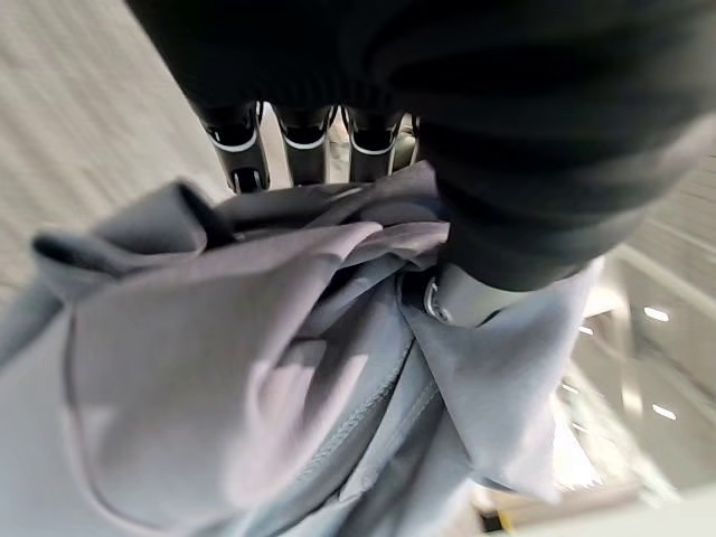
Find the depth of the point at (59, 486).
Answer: approx. 8.2 centimeters
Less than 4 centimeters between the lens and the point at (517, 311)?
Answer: no
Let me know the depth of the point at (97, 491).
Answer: approx. 8.2 centimeters
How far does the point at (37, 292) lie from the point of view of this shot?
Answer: approx. 8.4 centimeters
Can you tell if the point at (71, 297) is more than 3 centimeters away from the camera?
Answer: yes
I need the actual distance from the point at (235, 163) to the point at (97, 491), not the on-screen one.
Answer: approx. 10.9 centimeters
